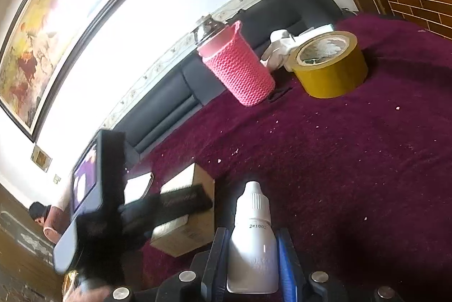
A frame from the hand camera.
<question>Versus the white dropper bottle, is the tape roll further right or further left in the image?</question>
<answer>right</answer>
<question>Camera-relative depth: does the white dropper bottle move closer or farther to get to the tape roll?</question>
<answer>farther</answer>
<question>With an aperture of 50 mm, is the gripper wide enough for the white dropper bottle?</question>
<answer>yep</answer>
<question>If the robot picked up the tape roll, which way would it have to carry it in the image to reach the white dropper bottle, down or up?</question>
<answer>down</answer>
